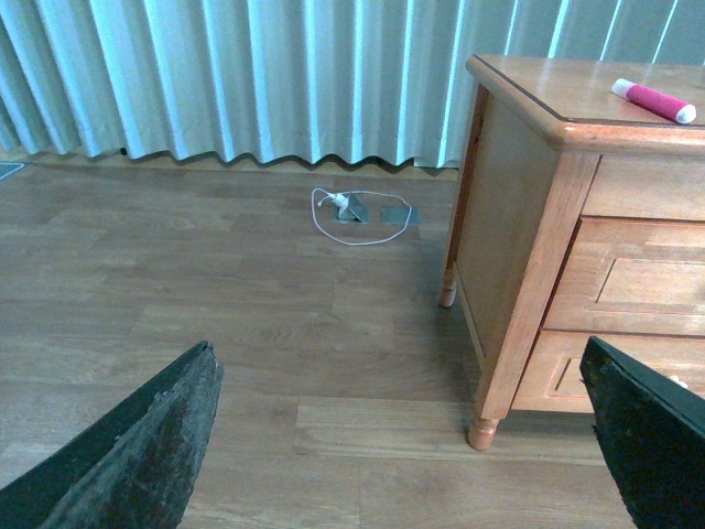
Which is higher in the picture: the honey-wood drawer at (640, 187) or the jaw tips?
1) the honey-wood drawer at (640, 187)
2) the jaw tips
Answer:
1)
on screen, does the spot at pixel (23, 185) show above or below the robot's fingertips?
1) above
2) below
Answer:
1)
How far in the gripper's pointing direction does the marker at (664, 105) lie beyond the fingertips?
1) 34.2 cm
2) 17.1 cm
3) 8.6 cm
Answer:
1)
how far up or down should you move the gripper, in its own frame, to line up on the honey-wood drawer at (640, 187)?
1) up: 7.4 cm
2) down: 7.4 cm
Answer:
2)
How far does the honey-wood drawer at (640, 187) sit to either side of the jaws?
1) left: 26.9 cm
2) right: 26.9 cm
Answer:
2)
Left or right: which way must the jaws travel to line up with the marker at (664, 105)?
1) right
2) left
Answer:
1)
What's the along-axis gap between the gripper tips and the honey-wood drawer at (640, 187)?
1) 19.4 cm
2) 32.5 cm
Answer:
2)
